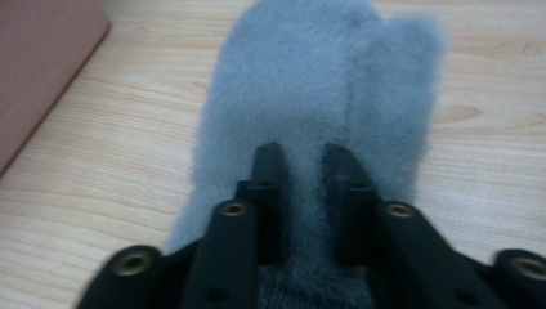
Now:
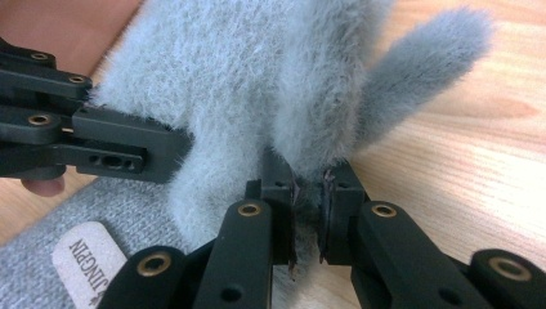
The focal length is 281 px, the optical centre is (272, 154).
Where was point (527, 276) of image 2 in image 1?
on the gripper
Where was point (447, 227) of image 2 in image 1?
[461, 216]
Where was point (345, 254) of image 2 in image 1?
on the gripper
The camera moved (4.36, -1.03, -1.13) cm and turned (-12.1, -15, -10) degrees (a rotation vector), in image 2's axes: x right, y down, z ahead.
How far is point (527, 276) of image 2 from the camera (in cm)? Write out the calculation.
Same point in image 1: it moves with the camera, so can't triangulate
Estimated depth ≈ 4.8 cm
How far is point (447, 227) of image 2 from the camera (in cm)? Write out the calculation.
Same point in image 1: (461, 216)
Lens distortion: small
Corrected for the turn = (461, 216) rotated by (12.1, 15, 10) degrees = (569, 208)
Disparity in x = 569 - 447 = 122 px
Pixels from centre = 569 - 272 = 297 px
Depth = (focal length * move right - pixels from centre * move ahead) / disparity = (281 * 4.36 - 297 * (-1.13)) / 122 = (1225.16 - (-335.61)) / 122 = 1560.77 / 122 = 12.8 cm
